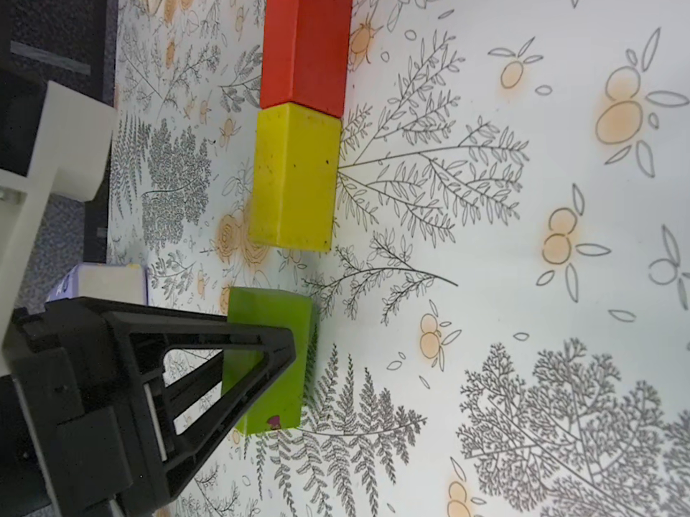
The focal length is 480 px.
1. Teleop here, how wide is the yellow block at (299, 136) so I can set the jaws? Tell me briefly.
Width-wise, the yellow block at (299, 136) comes in at 39mm.
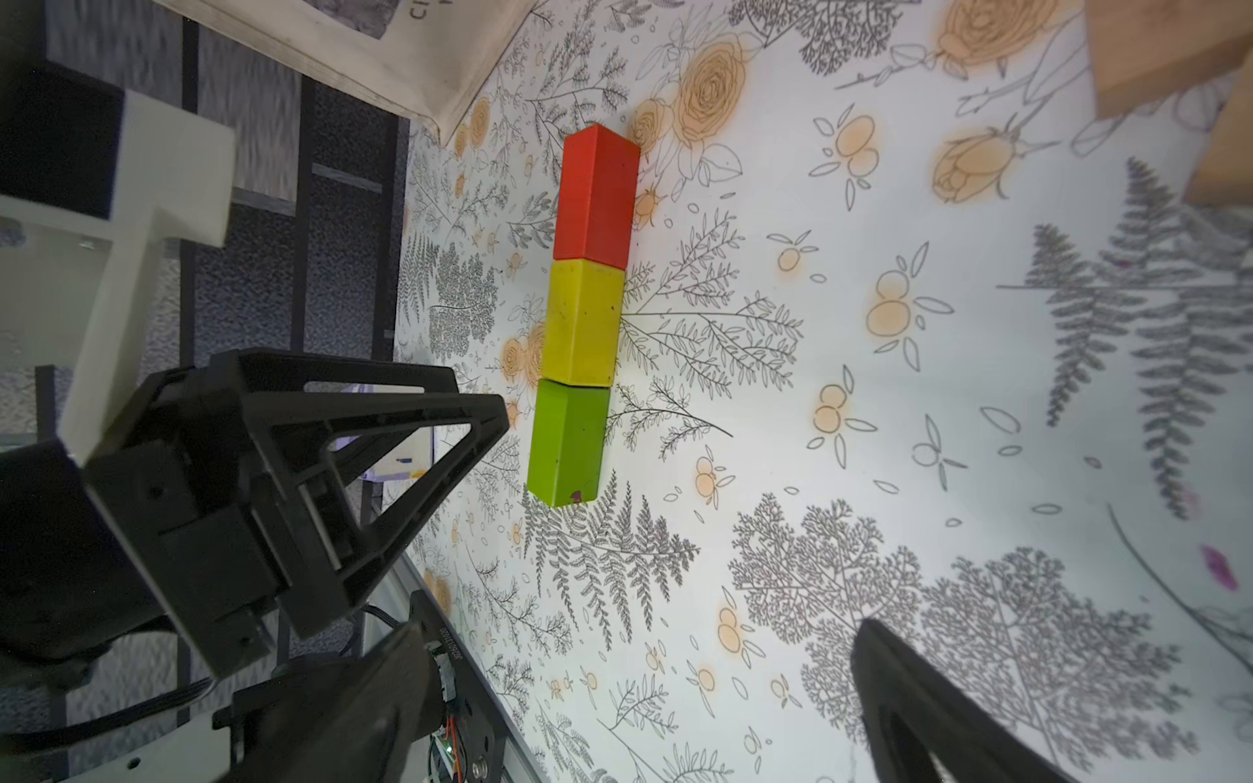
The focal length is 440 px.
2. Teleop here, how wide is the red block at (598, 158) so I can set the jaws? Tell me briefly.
Width-wise, the red block at (598, 158) comes in at 39mm.
